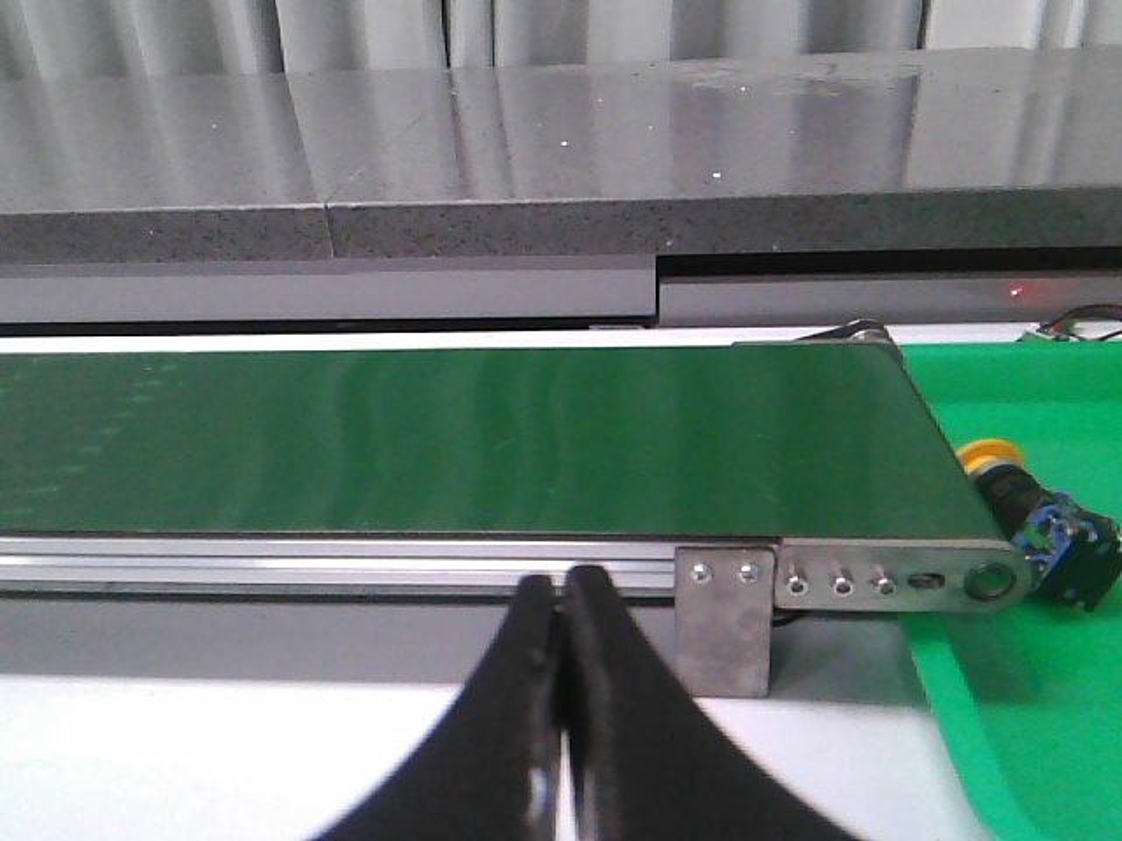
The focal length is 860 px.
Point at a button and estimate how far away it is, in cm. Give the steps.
Pixel: (1033, 507)
Edge pixels: (1012, 445), (1099, 602)
Size in pixels = √((1099 − 1012)² + (602 − 445)²) = 179 px
Actual size ≈ 7.9 cm
Distance from the camera = focal length × actual size ÷ size in pixels = 860 × 7.9 ÷ 179 = 38.0 cm
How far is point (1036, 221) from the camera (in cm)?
54.6
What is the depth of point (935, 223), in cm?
55.1
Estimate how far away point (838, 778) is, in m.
0.290
